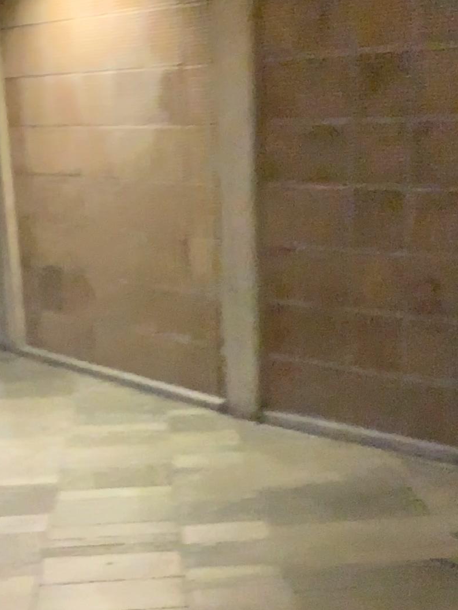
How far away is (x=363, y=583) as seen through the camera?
9.14ft

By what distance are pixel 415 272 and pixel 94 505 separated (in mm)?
1520

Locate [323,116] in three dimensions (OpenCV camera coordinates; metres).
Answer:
(0.38, -0.75, 3.74)

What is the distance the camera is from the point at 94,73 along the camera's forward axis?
14.9 feet

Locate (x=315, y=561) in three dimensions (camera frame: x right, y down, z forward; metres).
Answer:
(0.28, 0.83, 2.94)

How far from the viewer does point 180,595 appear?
2.73m

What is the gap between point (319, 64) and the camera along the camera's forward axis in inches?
146

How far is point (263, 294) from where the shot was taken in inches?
159

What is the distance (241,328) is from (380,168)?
0.97 m

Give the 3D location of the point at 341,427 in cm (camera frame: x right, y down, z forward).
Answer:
(48, 53, 394)

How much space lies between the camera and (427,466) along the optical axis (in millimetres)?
3681

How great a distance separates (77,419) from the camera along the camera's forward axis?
4381mm

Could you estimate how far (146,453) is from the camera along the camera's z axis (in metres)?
3.92

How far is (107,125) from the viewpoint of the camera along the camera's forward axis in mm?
4522
